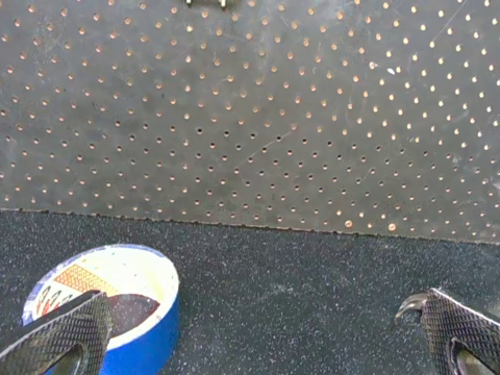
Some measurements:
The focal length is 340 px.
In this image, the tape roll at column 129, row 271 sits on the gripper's left.
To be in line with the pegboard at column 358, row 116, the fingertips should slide three inches to the right.
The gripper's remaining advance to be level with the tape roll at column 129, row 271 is five inches.
